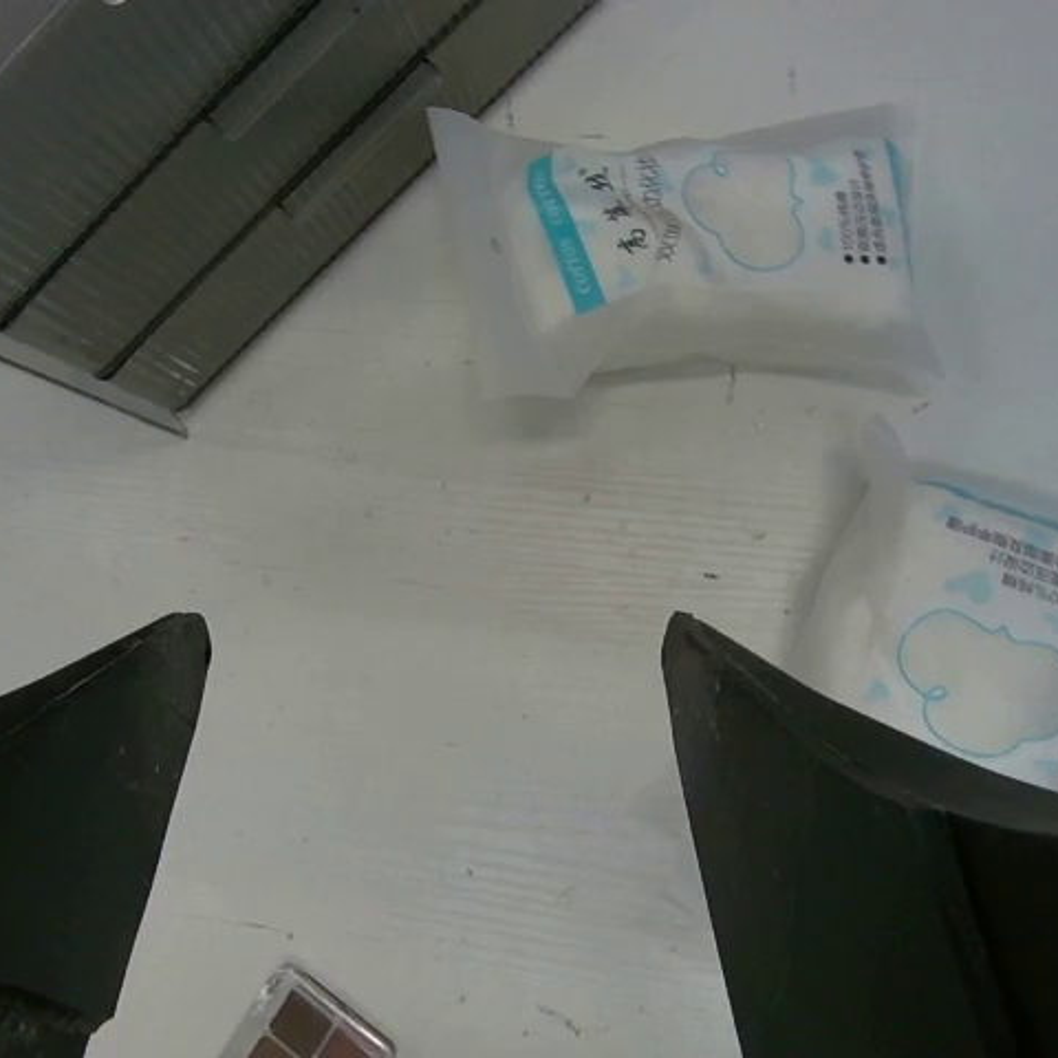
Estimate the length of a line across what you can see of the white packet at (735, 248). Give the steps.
Real size ≈ 14.1 cm
Edges: (460, 255), (907, 244)
Size in pixels = √((907 - 460)² + (255 - 244)²) = 447 px
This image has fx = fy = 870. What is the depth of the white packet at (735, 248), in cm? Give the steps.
Depth = focal length · real size / size in pixels = 870 · 14.1 / 447 = 27.4 cm
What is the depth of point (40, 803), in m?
0.094
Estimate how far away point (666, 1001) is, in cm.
29.0
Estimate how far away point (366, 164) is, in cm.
30.6
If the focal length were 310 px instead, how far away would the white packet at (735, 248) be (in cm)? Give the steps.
Depth = focal length · real size / size in pixels = 310 · 14.1 / 447 = 9.8 cm
